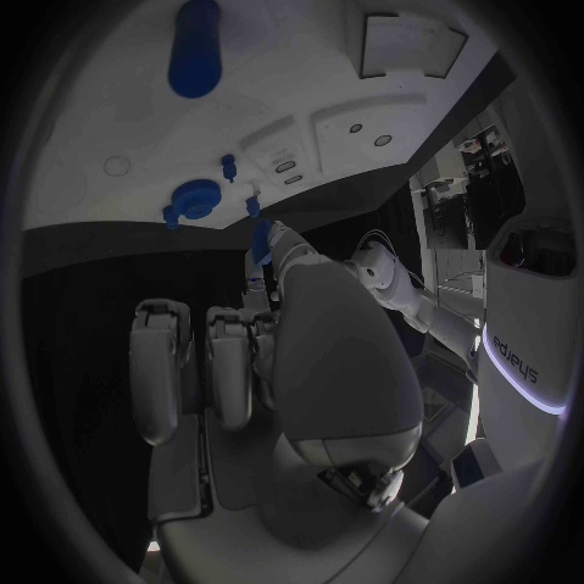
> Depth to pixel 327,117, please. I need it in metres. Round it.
Approximately 0.11 metres
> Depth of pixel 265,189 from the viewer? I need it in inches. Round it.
Approximately 9 inches
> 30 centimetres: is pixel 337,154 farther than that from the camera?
No
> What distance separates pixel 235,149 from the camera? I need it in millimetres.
Approximately 125 millimetres
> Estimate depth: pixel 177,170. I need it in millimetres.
Approximately 114 millimetres
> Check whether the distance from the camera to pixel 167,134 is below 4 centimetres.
No
